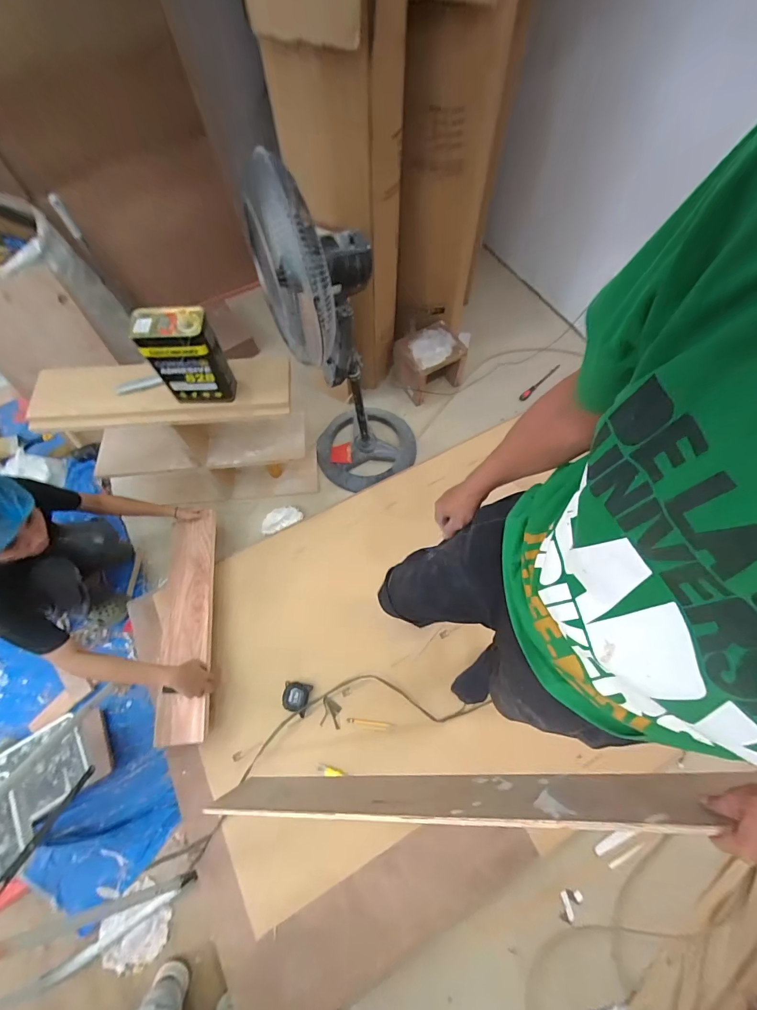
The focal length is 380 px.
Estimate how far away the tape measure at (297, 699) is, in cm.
121.5
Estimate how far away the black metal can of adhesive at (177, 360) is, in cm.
100.6
